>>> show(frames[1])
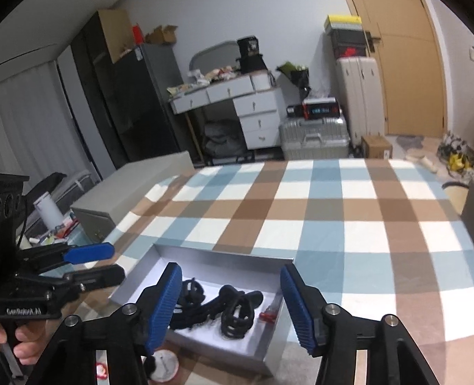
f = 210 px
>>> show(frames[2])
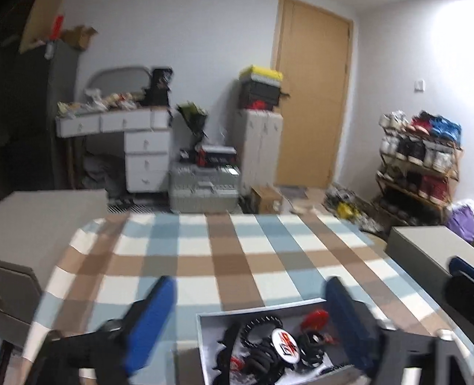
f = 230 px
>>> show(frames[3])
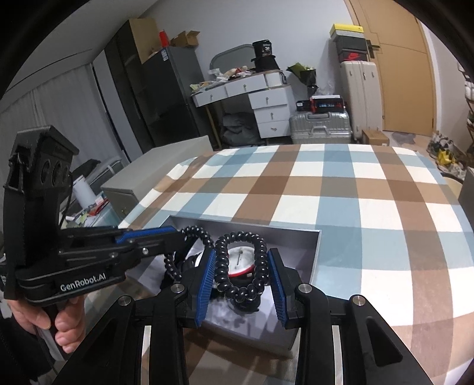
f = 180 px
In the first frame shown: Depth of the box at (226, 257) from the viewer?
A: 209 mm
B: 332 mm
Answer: A
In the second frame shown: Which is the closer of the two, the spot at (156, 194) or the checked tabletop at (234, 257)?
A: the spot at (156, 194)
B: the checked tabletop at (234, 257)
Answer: B
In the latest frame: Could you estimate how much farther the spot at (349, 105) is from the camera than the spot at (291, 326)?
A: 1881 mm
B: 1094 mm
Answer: B
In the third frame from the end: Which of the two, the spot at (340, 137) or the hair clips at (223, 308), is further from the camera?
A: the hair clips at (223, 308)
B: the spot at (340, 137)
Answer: B
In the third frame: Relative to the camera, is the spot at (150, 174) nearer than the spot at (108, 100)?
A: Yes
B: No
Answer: A
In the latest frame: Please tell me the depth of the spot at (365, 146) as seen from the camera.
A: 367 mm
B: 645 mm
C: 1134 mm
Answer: A
